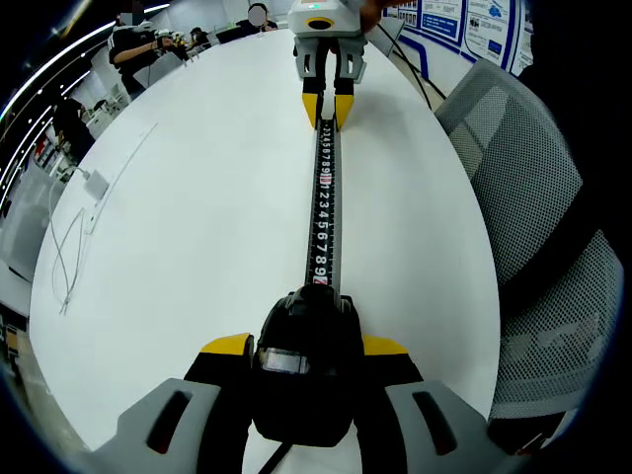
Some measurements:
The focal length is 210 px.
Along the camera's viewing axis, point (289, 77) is 0.36 metres out.
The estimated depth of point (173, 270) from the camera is 0.18 metres.
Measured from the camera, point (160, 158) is 0.27 metres away.
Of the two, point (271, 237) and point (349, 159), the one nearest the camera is point (271, 237).
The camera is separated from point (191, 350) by 0.14 metres.
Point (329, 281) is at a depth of 0.16 metres.
